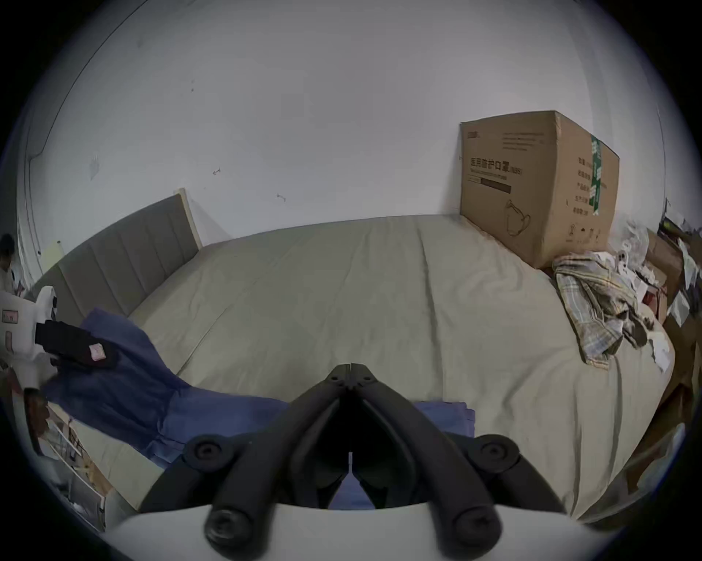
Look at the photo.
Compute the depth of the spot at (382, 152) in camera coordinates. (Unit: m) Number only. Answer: 0.843
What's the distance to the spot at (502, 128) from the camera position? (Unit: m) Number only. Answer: 0.478
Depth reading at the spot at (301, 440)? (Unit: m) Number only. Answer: 0.053
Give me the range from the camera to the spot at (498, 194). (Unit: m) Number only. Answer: 0.630
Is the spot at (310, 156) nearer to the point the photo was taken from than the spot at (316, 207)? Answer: yep
